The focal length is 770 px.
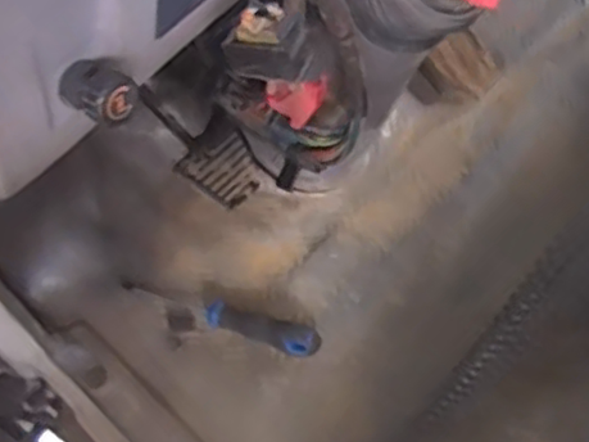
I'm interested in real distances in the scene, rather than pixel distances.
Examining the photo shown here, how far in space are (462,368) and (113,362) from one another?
34.7cm

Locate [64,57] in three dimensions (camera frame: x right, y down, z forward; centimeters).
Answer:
(-10.4, -7.5, 36.2)

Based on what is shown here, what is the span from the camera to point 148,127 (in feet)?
2.722

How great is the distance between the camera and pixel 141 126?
827mm

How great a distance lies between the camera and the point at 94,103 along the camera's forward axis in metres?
0.370

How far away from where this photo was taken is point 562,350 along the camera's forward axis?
0.634 meters

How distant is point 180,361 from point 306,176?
0.748ft

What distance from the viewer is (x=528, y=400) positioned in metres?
0.605

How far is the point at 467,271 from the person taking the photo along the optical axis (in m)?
0.767

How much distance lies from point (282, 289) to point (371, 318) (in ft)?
0.314

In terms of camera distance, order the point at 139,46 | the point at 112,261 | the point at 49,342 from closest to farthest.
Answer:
the point at 139,46
the point at 49,342
the point at 112,261

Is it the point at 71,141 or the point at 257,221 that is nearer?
the point at 71,141

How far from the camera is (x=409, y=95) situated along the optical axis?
2.915 feet

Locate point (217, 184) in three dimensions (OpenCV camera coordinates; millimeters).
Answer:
(-68, -32, 692)

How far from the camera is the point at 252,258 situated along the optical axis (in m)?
0.802

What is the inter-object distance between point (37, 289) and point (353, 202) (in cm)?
33.0

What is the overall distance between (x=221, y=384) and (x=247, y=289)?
0.324ft

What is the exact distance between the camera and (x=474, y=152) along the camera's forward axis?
33.45 inches

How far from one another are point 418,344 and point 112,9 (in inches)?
19.08

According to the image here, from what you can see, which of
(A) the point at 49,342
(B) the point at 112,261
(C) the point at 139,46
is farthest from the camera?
(B) the point at 112,261

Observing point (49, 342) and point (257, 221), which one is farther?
point (257, 221)

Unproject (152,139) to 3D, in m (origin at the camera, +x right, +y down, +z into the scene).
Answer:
(-0.150, -0.086, 0.831)

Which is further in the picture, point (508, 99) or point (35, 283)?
point (508, 99)
